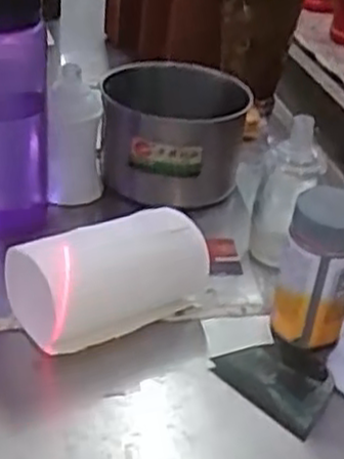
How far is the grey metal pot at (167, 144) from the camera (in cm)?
73.0
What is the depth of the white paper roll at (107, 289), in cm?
56.1
